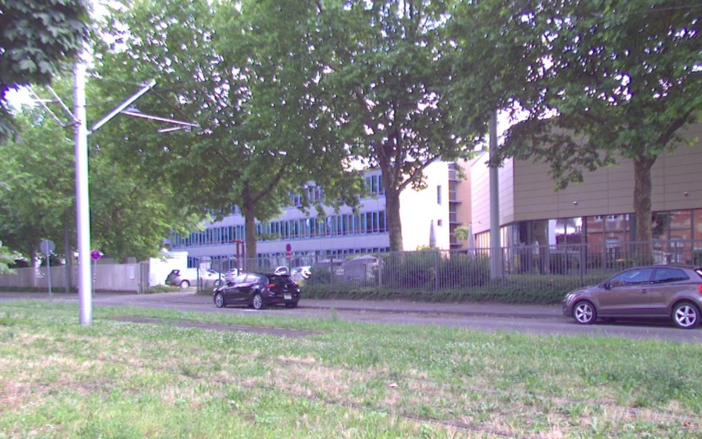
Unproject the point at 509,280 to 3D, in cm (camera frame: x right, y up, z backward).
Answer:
(582, -216, -2244)

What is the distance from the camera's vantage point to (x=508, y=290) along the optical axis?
2162 cm

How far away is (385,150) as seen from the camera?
92.9ft

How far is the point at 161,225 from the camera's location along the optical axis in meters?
45.7

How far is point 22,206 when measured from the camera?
4181cm

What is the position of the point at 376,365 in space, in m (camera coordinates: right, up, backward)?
(0.35, -1.96, -8.58)

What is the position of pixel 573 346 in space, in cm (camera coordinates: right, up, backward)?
(366, -203, -991)

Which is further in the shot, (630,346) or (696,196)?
(696,196)

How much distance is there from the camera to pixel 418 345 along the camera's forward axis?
35.1 feet

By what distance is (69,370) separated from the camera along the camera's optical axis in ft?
31.0

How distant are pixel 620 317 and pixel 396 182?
47.3 feet

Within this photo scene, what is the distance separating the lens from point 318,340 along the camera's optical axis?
12.2 metres

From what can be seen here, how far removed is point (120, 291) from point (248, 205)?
13.6 metres

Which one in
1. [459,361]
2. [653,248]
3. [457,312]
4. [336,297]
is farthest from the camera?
[336,297]

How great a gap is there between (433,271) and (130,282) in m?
25.0

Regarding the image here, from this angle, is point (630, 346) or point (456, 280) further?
point (456, 280)

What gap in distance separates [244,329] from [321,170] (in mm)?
15539

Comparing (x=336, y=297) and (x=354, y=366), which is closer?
(x=354, y=366)

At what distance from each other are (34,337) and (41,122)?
101 ft

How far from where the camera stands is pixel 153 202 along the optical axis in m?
48.6

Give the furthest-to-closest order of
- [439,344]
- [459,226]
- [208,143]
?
[459,226]
[208,143]
[439,344]

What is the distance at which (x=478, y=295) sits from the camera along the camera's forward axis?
2242cm

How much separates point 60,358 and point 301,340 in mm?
4047
